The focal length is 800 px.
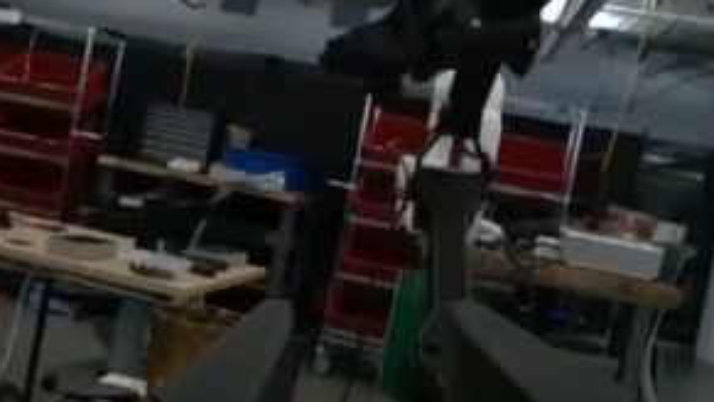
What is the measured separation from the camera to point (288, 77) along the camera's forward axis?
420.1 centimetres

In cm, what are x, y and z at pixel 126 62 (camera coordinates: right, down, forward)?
(-128.1, -76.7, 433.2)

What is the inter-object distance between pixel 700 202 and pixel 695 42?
911mm

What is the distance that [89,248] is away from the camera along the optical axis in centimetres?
220.5

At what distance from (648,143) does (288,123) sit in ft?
6.96

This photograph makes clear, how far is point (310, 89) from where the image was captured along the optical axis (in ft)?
13.66

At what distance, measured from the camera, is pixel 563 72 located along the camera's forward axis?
4.75 metres

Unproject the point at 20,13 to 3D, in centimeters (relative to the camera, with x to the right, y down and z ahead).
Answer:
(-202.0, -112.6, 464.7)

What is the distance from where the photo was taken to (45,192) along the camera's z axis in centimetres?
391.6

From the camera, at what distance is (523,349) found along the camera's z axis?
0.09m

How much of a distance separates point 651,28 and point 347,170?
193.6 centimetres

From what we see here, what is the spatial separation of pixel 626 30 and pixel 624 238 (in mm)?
2513

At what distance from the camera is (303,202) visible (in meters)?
3.76

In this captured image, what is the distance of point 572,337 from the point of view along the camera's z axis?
8.567 ft

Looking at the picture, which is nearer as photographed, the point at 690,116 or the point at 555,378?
the point at 555,378

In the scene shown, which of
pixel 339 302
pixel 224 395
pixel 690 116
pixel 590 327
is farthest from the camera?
pixel 690 116

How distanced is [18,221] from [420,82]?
212.5 centimetres

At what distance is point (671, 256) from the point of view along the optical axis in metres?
2.33

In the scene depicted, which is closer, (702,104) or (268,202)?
(268,202)

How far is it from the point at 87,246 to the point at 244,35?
2.65 m

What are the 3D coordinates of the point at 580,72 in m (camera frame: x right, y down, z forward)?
(1.296, -0.753, 4.736)

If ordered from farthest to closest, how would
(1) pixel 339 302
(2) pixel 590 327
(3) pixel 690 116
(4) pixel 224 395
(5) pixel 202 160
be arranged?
(3) pixel 690 116
(5) pixel 202 160
(1) pixel 339 302
(2) pixel 590 327
(4) pixel 224 395
